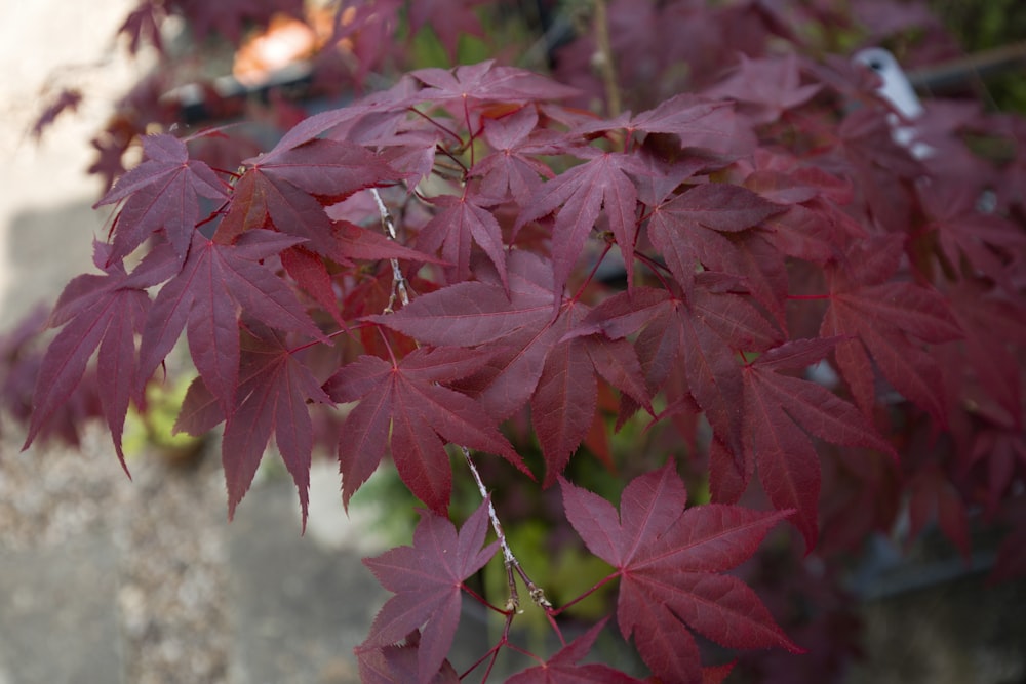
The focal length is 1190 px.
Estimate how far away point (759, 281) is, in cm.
42.3
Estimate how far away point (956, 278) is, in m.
0.553
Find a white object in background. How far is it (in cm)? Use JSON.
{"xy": [897, 98], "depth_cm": 73.6}
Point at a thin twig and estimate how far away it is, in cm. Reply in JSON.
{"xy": [466, 452], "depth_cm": 41.4}
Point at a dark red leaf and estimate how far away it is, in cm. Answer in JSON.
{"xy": [103, 329], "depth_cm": 41.5}
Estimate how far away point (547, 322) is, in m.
0.410
